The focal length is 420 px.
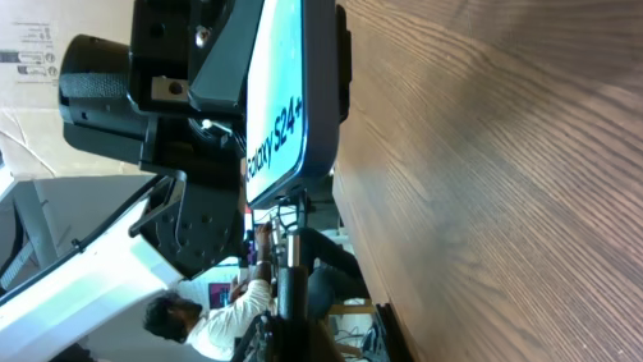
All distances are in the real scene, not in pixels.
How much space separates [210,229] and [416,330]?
290mm

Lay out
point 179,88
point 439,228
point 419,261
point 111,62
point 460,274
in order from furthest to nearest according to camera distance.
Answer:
point 419,261 → point 439,228 → point 460,274 → point 111,62 → point 179,88

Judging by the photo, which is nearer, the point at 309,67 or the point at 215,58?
the point at 309,67

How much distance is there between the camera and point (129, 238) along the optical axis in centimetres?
29.4

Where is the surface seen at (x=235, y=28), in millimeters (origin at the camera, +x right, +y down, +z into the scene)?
(-29, -52, 141)

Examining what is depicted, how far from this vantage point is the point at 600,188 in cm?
22.5

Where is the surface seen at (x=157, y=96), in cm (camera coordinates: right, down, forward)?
(-7.5, -3.9, 18.6)

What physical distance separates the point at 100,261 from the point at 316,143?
28.2 centimetres

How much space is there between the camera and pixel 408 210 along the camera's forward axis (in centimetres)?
47.5

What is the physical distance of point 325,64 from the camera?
0.08 m

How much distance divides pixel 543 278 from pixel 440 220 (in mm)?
137

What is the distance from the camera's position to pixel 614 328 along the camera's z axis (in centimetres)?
22.0

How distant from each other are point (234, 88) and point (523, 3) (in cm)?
21.9

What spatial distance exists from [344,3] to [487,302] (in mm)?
553

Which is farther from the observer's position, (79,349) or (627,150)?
(79,349)

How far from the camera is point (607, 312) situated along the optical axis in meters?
0.22

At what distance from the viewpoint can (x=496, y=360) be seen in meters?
0.32

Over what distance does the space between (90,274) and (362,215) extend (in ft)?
1.39

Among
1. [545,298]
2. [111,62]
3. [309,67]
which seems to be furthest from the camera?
[545,298]

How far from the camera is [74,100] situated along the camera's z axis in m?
0.24

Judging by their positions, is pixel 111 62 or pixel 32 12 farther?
pixel 32 12

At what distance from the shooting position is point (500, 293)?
0.31 m

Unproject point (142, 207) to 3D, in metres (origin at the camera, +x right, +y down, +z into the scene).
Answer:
(-0.137, 0.020, 0.309)
